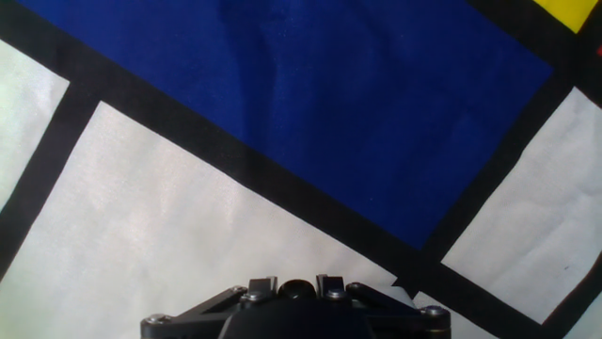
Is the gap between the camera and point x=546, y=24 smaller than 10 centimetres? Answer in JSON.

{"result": false}

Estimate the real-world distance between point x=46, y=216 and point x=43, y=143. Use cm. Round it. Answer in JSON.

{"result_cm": 5}

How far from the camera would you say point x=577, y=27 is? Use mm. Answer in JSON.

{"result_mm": 288}

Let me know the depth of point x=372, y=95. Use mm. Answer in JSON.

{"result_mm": 289}

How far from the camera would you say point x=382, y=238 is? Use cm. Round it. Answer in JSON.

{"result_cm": 31}

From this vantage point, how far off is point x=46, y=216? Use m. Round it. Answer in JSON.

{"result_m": 0.29}

